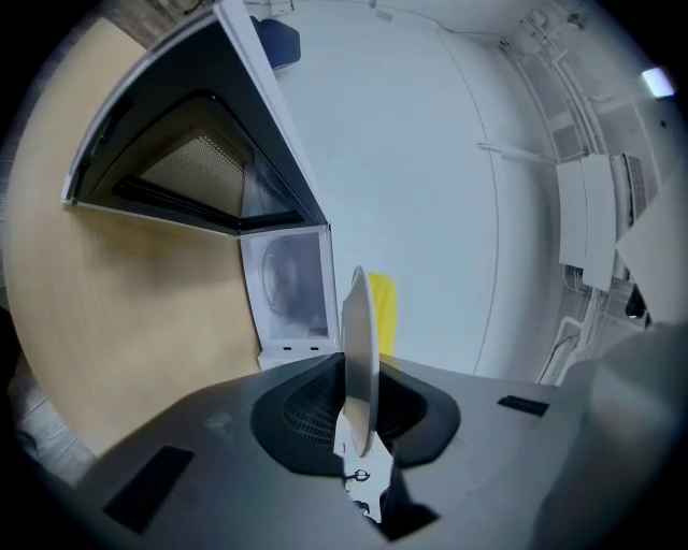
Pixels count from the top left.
1. I want to know how far the corn near (384, 313) is from the camera. Give it in centimeters. Format: JSON
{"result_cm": 12.7}
2. Let me know the depth of the spot at (268, 275). Give it in centimeters. Format: JSON
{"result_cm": 39.4}
3. How far does the camera sit from the spot at (340, 191), in centimeters? Format: JSON
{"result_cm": 82.2}
4. Next, the distance between the corn near (384, 313) and the spot at (314, 233). Give it in centimeters. Format: JSON
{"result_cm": 29.8}
5. Which one is deeper in the image, the spot at (460, 339) or the spot at (234, 275)? Format: JSON
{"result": "spot at (460, 339)"}
6. What's the camera's distance to the spot at (314, 233), in centimeters? Format: JSON
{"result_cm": 37.5}
